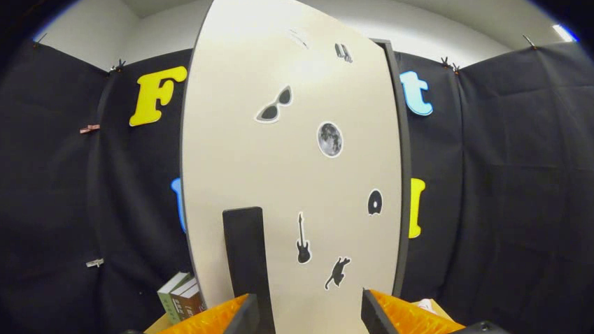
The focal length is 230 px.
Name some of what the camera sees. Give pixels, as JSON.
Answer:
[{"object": "white cabinet", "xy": [287, 168]}]

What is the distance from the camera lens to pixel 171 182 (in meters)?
0.68

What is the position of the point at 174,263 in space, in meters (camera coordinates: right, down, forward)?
(-0.426, 0.357, 0.637)

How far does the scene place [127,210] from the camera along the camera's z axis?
625 millimetres

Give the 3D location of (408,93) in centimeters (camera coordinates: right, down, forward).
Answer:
(43.0, -34.8, 79.5)

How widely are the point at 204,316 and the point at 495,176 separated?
1001 millimetres

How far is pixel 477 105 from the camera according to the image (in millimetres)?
722

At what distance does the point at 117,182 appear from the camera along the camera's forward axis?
63.1 centimetres

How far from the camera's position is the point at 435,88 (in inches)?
31.43

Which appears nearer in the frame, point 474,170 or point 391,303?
point 391,303

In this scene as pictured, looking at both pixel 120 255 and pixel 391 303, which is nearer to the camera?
pixel 391 303

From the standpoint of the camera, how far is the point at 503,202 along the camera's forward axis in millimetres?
604

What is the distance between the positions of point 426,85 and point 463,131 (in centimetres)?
27.3

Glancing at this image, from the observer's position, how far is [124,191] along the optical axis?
0.63m

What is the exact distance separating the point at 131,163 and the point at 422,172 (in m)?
1.07

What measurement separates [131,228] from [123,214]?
0.223ft

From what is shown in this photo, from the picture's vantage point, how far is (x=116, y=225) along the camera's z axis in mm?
611
